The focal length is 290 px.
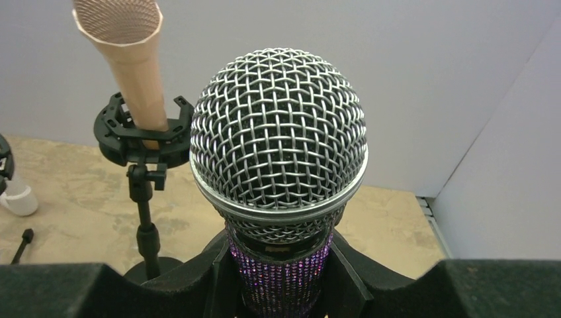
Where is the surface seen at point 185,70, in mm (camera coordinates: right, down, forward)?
(-189, -174, 541)

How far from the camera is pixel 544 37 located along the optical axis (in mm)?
491

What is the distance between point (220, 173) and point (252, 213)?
0.01 metres

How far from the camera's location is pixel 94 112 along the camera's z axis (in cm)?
59.4

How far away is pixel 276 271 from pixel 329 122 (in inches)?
1.98

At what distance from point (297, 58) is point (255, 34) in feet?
1.55

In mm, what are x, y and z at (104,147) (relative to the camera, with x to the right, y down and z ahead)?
(-179, -15, 283)

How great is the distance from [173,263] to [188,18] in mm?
406

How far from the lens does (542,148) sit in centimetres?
46.6

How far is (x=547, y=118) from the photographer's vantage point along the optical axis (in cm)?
46.4

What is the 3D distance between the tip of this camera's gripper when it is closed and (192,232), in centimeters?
40.8

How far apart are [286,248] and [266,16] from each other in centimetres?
48.7

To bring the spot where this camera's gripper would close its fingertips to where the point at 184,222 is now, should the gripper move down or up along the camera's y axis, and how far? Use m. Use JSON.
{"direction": "down", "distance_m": 0.074}

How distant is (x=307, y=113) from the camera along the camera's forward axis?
0.07 meters

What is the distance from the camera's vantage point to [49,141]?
2.056 feet

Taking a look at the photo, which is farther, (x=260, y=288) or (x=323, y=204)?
(x=260, y=288)

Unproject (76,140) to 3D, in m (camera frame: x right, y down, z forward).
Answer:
(-0.467, -0.050, 0.635)

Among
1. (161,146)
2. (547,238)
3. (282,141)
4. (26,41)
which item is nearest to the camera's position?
(282,141)

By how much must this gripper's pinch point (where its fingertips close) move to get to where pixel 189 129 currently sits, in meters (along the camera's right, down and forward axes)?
(-0.101, -0.071, 0.162)

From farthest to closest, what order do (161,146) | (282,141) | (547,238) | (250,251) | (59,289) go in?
1. (547,238)
2. (161,146)
3. (250,251)
4. (282,141)
5. (59,289)

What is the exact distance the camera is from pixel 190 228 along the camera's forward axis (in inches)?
20.28

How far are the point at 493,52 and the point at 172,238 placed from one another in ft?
2.15

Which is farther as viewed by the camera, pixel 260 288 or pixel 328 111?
pixel 260 288

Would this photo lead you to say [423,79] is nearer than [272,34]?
No

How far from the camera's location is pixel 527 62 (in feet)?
1.69

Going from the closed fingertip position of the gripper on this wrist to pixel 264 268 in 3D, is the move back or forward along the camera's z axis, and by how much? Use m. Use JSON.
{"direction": "back", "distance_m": 0.056}

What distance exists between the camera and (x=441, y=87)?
0.55m
